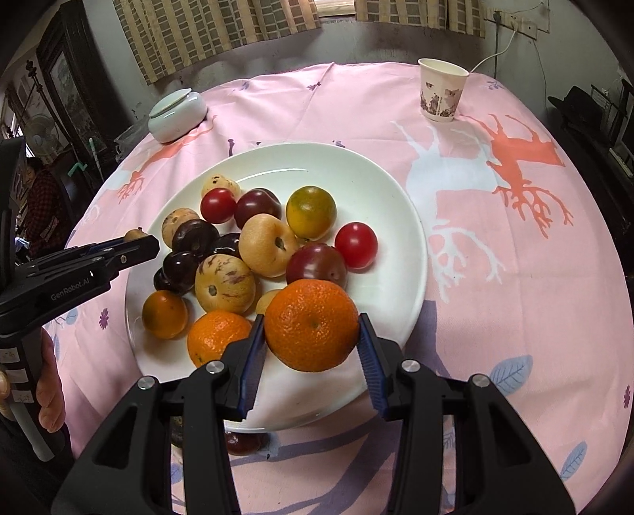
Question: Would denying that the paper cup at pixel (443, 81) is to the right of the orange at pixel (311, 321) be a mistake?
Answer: yes

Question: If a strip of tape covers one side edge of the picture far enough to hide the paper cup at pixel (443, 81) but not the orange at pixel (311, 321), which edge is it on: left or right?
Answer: right

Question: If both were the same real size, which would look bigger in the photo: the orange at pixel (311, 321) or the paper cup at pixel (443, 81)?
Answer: the orange

